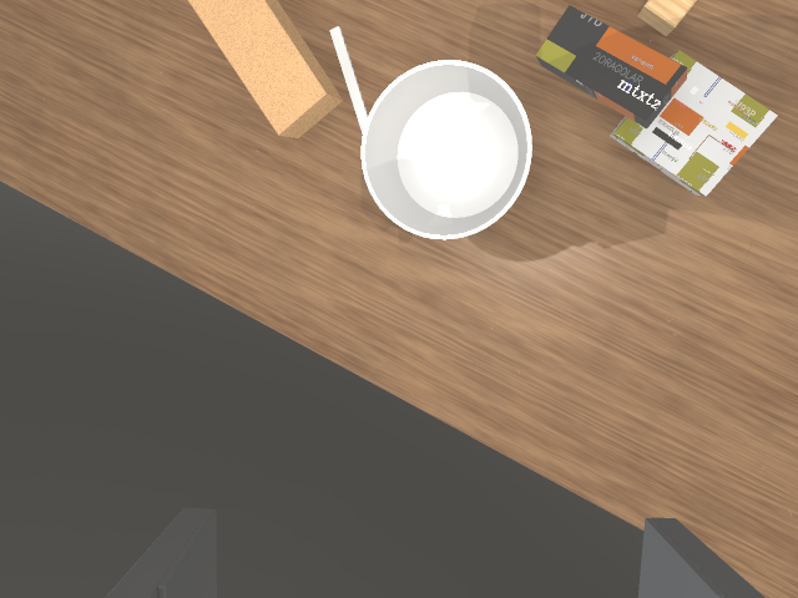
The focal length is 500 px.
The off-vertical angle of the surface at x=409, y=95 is 7°.
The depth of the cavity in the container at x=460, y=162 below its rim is 7.5 cm.
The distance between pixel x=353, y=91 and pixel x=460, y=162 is 12.3 cm.
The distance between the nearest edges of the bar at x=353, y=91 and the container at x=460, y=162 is 1.9 cm.
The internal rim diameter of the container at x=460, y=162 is 13.0 cm.
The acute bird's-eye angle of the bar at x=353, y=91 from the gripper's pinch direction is 70°.
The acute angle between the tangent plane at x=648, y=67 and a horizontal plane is 17°.
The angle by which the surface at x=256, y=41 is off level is 0°.
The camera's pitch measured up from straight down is 20°.
